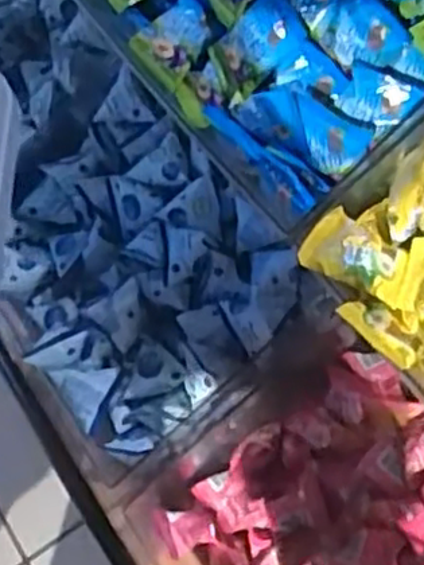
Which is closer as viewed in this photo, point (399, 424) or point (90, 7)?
point (90, 7)

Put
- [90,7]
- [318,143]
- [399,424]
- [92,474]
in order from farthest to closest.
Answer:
[92,474], [399,424], [90,7], [318,143]

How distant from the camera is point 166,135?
735 mm

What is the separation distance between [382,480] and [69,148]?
399 mm

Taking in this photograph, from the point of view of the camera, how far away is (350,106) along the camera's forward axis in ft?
1.580

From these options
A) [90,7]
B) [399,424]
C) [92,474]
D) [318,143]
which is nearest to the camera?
[318,143]

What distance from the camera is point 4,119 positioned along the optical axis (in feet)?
1.575

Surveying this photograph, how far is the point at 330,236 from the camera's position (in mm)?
463

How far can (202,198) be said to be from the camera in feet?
2.323

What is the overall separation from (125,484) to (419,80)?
41.0cm

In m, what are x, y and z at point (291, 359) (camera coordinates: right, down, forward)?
(0.062, 0.059, 0.665)

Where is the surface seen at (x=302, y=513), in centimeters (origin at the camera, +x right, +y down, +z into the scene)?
(7.1, 18.0, 68.7)

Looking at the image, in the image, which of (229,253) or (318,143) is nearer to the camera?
(318,143)

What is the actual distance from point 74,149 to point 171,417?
0.866 feet

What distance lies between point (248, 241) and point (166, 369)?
124 mm

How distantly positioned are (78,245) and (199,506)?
0.252m

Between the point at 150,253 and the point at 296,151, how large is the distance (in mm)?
259

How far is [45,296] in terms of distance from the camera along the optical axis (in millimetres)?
782

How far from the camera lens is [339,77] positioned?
1.622 ft

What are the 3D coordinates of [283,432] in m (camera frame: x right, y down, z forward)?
(0.058, 0.121, 0.704)

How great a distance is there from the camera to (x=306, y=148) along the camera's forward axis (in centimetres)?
49.3

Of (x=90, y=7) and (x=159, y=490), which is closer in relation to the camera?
(x=90, y=7)

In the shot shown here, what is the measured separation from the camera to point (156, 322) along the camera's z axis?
28.61 inches
